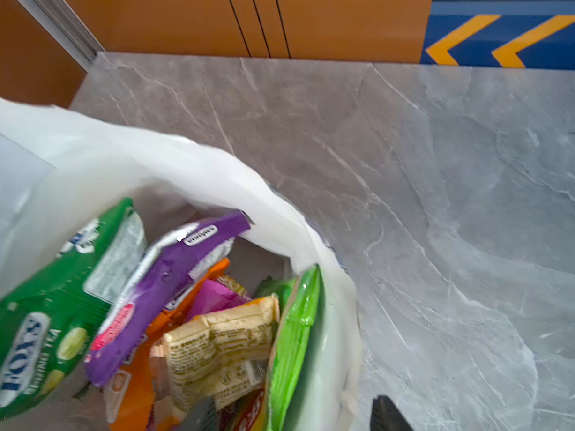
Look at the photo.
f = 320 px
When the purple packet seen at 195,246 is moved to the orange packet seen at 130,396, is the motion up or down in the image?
down
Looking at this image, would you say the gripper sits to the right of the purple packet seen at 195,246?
yes
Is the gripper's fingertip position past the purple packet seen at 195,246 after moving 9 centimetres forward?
no
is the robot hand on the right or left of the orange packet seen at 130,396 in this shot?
right
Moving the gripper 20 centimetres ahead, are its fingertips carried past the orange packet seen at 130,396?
yes
